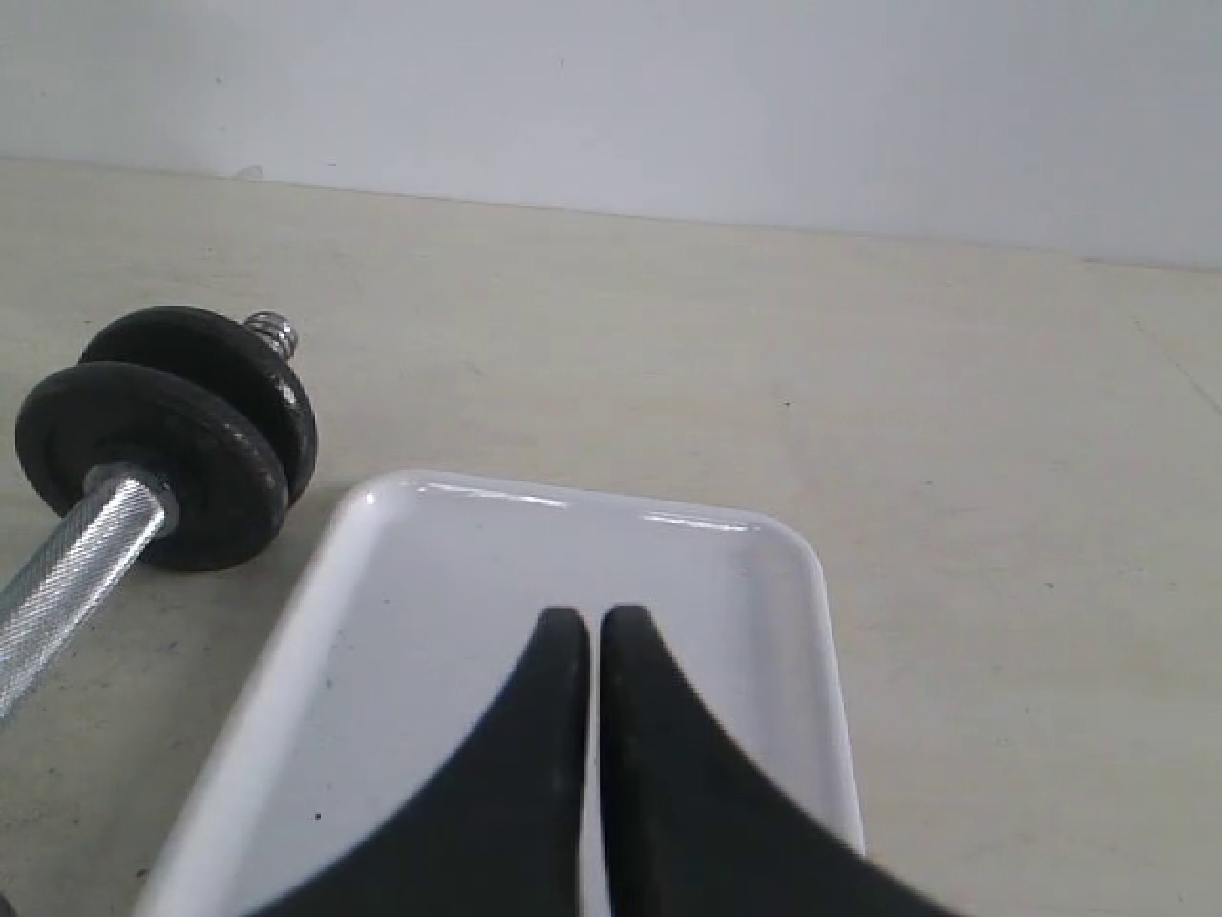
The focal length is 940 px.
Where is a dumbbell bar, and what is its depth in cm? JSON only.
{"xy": [172, 447], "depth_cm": 31.2}
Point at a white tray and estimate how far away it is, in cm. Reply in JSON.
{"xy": [434, 572], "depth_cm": 37.0}
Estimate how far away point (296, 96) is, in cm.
63.0
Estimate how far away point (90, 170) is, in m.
0.656
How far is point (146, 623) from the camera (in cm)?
33.9
